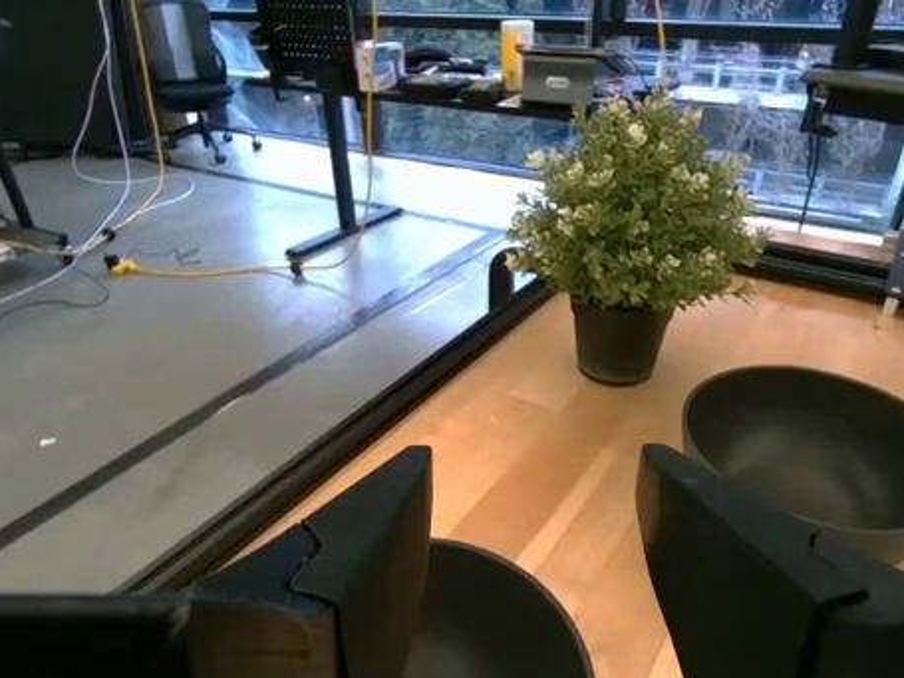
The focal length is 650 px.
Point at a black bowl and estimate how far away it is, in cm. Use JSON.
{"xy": [825, 446], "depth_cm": 43.3}
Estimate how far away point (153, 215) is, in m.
3.46
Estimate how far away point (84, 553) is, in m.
1.51
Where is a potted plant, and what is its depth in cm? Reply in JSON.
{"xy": [630, 235], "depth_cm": 44.0}
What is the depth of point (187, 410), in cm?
199.3
